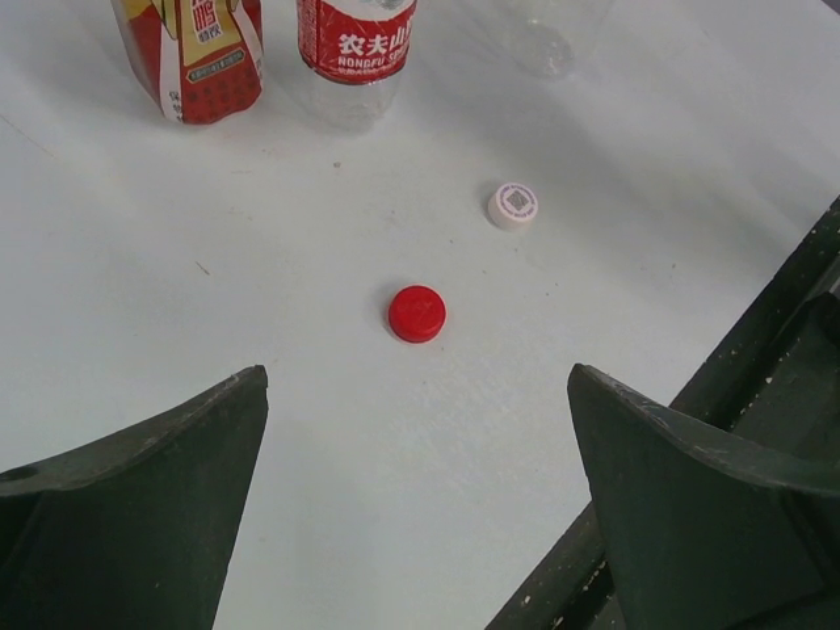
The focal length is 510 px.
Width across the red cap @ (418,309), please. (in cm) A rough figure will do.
3 cm.
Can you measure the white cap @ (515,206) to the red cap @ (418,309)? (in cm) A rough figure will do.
10 cm.
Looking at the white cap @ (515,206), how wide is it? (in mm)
27 mm.
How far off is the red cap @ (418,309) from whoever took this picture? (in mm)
285 mm.
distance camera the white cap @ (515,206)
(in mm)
323 mm.
